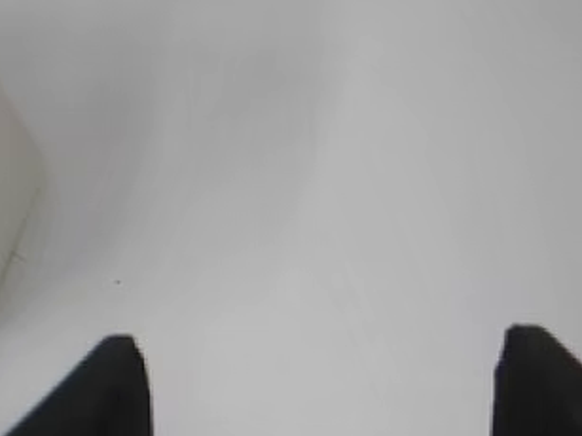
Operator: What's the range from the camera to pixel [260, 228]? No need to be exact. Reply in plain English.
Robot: That's 40 centimetres.
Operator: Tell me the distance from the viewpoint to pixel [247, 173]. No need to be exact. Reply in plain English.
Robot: 42 centimetres or so.
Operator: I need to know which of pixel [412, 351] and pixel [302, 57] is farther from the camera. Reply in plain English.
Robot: Pixel [302, 57] is farther.
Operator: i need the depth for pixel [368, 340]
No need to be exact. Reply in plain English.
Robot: It's roughly 37 centimetres from the lens.
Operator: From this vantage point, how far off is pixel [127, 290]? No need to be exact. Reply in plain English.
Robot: 39 centimetres from the camera.
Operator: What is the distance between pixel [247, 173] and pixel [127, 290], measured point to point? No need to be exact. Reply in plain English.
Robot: About 8 centimetres apart.
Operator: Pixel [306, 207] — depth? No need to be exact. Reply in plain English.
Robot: 41 centimetres or so.
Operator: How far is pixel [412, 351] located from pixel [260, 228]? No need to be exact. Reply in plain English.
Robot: Somewhere around 9 centimetres.
